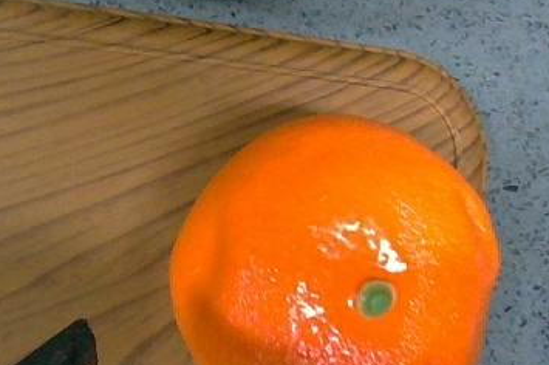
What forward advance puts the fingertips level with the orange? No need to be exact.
2 cm along the approach axis.
